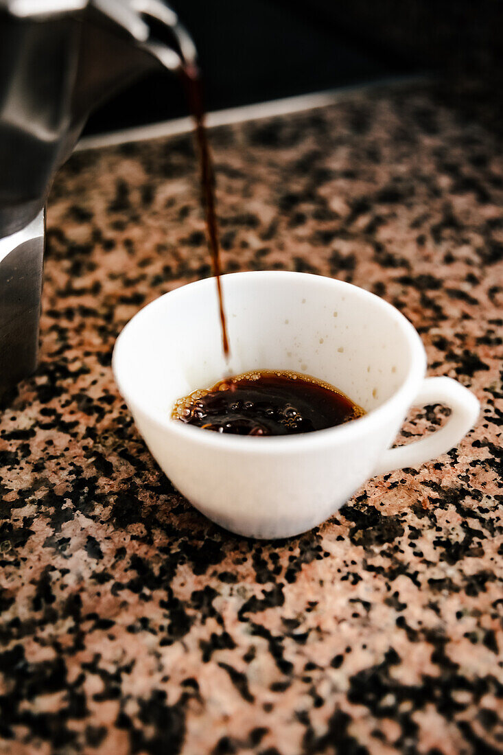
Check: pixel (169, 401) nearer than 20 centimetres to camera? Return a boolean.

False

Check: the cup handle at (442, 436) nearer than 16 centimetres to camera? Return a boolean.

False

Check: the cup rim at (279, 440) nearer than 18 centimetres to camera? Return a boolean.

False

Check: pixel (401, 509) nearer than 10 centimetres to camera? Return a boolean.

False

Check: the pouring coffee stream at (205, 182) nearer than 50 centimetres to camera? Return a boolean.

True

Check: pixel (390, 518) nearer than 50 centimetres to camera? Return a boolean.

True

